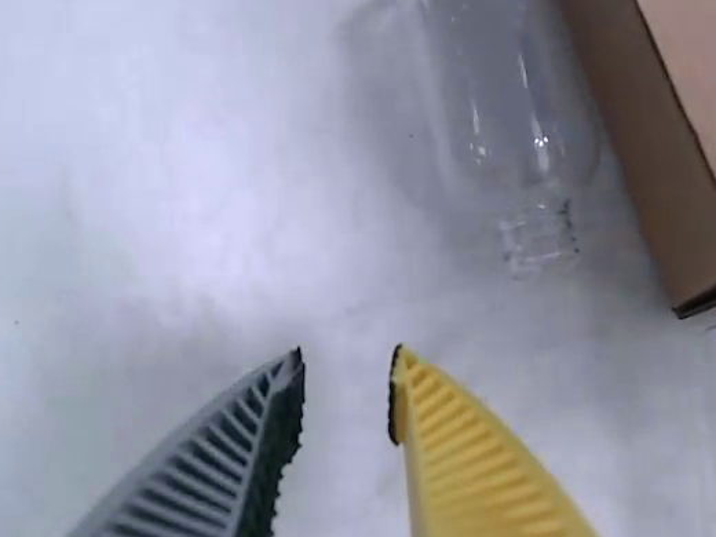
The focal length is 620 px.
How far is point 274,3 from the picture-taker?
0.755ft

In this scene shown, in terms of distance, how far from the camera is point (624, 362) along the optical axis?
0.556 feet

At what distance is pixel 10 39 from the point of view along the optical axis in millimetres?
252

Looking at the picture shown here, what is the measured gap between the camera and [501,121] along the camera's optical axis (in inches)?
7.79

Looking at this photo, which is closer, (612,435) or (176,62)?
(612,435)

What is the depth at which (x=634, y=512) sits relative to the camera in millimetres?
158

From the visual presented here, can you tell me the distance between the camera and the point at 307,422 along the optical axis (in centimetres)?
18.2

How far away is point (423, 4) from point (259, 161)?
0.257 feet

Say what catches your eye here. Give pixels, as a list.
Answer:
- box (697, 95)

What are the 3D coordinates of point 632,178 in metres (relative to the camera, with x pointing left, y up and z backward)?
(-0.076, 0.025, -0.174)

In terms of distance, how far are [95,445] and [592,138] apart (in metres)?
0.18

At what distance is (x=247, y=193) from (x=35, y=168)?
8.5cm

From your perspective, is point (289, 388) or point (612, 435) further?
point (612, 435)

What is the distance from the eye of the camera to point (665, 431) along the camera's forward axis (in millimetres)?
162

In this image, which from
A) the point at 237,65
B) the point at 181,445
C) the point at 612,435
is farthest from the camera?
the point at 237,65

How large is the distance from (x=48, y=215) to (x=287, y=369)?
0.469 feet

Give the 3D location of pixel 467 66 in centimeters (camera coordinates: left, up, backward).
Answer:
(-3.6, 6.6, -20.6)

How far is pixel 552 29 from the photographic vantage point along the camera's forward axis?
8.00 inches
